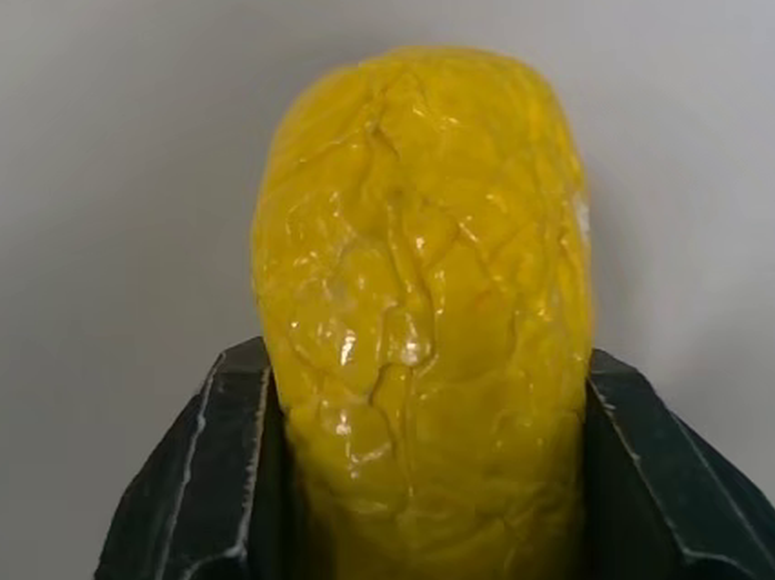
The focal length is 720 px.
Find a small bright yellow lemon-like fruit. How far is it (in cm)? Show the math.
Location: (421, 222)
Edge pixels: (275, 372), (588, 357)
Size in the image = sqrt((588 - 275)^2 + (372 - 357)^2) = 313 px
Physical size ≈ 3.1 cm
Distance = focal length * physical size / size in the image = 720 * 3.1 / 313 = 7.1 cm
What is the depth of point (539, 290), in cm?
6.7
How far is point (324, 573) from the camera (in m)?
0.071
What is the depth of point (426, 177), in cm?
6.9
